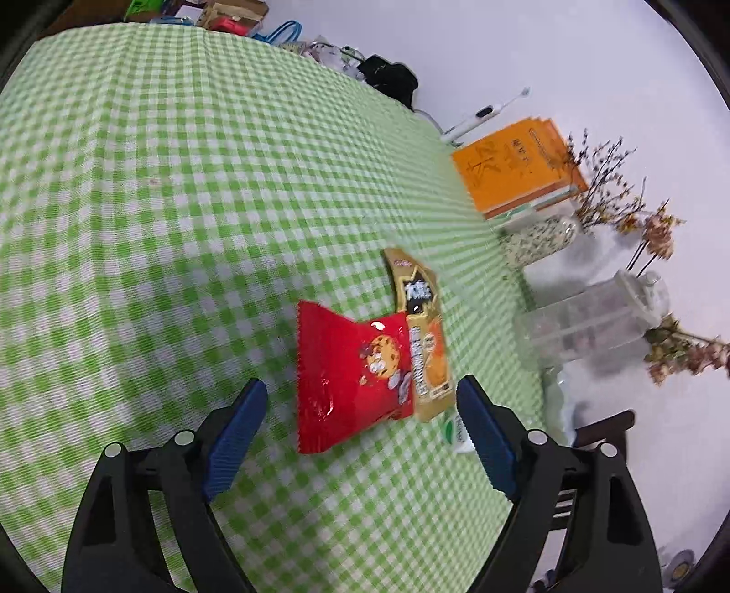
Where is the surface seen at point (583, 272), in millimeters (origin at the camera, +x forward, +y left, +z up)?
(498, -514, 77)

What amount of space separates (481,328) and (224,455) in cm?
31.2

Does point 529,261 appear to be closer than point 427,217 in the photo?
No

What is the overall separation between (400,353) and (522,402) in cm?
31.8

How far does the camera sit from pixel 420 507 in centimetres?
16.4

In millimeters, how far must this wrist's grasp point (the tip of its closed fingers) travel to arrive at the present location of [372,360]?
27

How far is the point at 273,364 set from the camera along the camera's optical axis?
0.13m

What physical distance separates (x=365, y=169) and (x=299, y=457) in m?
0.24

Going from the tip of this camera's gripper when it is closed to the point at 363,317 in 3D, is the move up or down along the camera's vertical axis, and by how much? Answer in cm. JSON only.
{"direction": "up", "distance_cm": 2.7}

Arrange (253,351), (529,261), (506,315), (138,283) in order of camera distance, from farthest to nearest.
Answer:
(529,261), (506,315), (253,351), (138,283)

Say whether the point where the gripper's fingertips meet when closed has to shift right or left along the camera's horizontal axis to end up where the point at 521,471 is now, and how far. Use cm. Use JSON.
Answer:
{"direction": "right", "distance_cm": 4.5}

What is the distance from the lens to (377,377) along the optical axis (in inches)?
6.09

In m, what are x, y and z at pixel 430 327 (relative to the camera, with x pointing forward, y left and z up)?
(0.220, -0.056, -0.018)

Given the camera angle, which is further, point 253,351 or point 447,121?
point 447,121

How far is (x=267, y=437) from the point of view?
0.377ft

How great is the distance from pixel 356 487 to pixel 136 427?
119 millimetres

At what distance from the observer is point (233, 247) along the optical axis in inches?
5.21

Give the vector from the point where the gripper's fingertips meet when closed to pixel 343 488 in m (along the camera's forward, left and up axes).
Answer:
(0.001, 0.010, -0.066)

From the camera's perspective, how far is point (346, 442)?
0.471ft

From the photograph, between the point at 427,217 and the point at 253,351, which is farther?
the point at 427,217

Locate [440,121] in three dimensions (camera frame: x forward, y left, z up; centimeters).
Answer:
(61.9, -21.4, 49.9)

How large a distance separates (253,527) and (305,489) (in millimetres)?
34

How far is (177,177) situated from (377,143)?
0.789 feet

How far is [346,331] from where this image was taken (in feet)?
0.49

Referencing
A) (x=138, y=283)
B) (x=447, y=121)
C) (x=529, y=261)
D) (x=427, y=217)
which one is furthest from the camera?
(x=447, y=121)

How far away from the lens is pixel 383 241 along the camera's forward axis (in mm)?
228

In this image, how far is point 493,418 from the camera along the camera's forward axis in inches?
3.13
